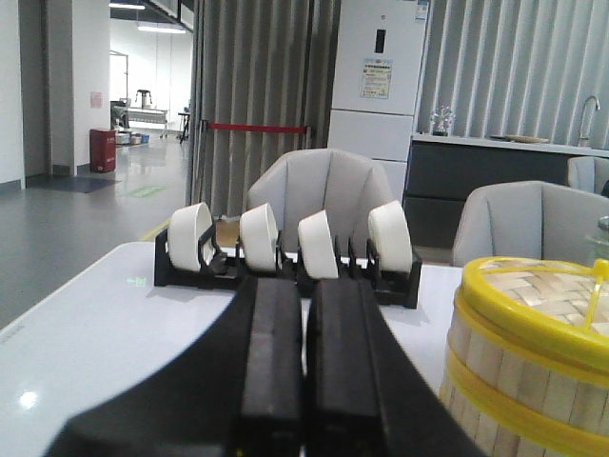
What's the depth of the spot at pixel x=3, y=353 in this frame in centimetres? Return JSON. -> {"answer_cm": 49.7}
Guess how far the spot at pixel x=91, y=384 is from the lens. Answer in centimetres. Return JSON. -> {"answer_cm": 45.8}
The spot at pixel x=539, y=221 is how far from the camera in centimetres? Return JSON. -> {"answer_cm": 111.3}
